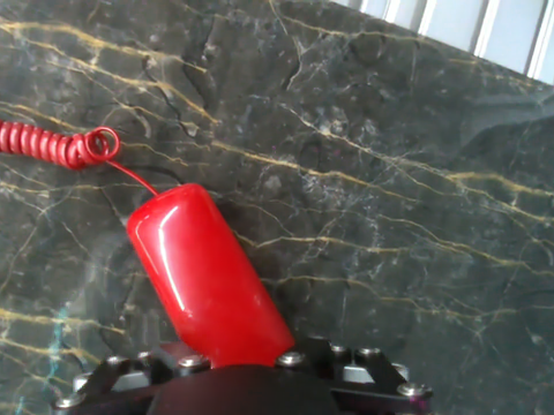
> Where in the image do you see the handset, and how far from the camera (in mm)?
[200, 273], 250 millimeters
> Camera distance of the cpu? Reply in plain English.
I don't see any cpu in this image.
